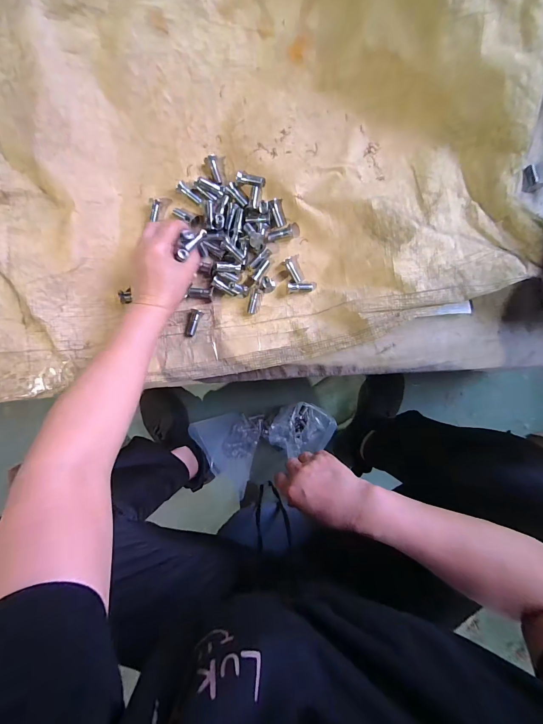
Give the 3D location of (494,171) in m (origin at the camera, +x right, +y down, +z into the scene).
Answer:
(0.300, -0.257, 0.426)

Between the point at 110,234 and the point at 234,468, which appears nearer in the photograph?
the point at 110,234

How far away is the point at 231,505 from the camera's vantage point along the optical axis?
2.335 ft

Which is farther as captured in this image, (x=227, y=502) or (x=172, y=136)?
(x=227, y=502)

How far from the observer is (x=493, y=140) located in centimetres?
41.2

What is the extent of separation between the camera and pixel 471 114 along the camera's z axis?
1.327 ft

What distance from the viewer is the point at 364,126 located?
44.6 cm

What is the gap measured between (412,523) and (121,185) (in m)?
0.545

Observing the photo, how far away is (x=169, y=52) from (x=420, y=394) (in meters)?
0.769

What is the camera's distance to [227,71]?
43.3cm

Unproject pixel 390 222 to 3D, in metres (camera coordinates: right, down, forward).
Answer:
(0.152, -0.178, 0.403)

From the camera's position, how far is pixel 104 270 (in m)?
0.431

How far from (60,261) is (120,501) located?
0.326 meters

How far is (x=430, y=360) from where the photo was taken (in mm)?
461

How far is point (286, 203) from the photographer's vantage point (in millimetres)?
432

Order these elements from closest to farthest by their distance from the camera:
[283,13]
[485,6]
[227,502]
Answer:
[485,6] < [283,13] < [227,502]

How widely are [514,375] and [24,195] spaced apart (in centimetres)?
100.1

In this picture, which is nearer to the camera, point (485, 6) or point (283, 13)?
point (485, 6)

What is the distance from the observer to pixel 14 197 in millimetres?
397

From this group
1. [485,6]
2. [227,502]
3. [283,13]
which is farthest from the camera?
[227,502]

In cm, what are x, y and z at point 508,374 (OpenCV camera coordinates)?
(57.3, 3.1, 76.5)

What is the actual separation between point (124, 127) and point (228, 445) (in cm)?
59.1

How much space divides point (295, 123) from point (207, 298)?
0.273m
